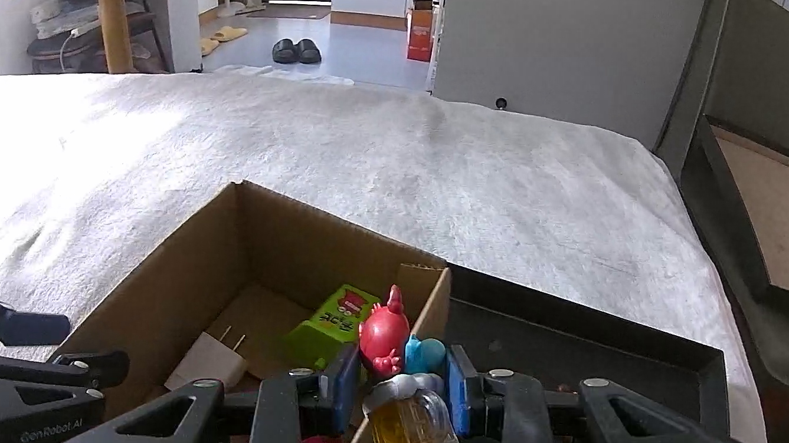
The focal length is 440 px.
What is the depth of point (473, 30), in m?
1.397
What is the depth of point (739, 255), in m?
0.450
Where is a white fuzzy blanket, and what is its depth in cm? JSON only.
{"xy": [52, 184], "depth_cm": 42.2}
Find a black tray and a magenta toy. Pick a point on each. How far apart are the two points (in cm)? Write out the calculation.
Black tray: at (560, 341), depth: about 32.4 cm
Magenta toy: at (383, 333), depth: about 13.0 cm
Offset in the image plane: about 13.7 cm
Depth offset = 32.4 - 13.0 = 19.4 cm
Straight-line distance = sqrt(offset in the image plane^2 + depth offset^2) = sqrt(13.7^2 + 19.4^2) = 23.7 cm
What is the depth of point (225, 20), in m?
2.509
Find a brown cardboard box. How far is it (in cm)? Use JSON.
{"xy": [258, 259], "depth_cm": 30.7}
